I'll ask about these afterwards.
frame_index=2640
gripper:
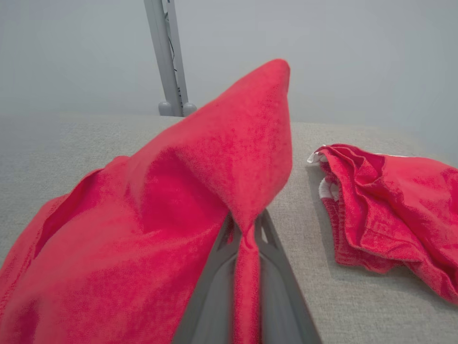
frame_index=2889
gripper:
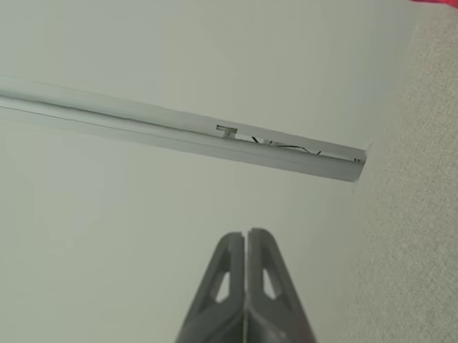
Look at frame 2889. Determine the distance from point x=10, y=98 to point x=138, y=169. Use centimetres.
23.7
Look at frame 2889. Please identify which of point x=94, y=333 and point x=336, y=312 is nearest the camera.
point x=336, y=312
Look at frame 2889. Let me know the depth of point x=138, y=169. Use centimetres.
78.2
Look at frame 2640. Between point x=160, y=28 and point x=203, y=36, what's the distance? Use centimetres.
10.8
